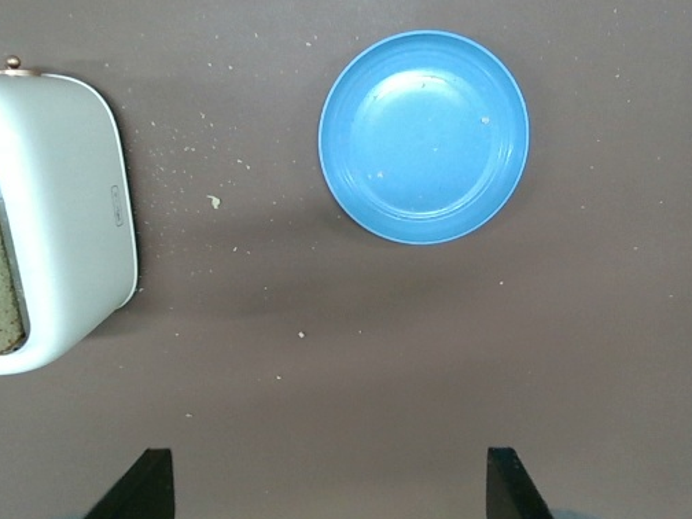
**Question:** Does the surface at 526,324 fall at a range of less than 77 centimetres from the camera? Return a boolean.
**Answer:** true

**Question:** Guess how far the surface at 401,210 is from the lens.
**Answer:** about 53.4 centimetres

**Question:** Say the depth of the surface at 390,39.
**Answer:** about 47.1 centimetres

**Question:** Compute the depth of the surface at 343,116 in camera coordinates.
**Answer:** about 50.5 centimetres

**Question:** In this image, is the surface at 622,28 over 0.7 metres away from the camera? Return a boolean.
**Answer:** false

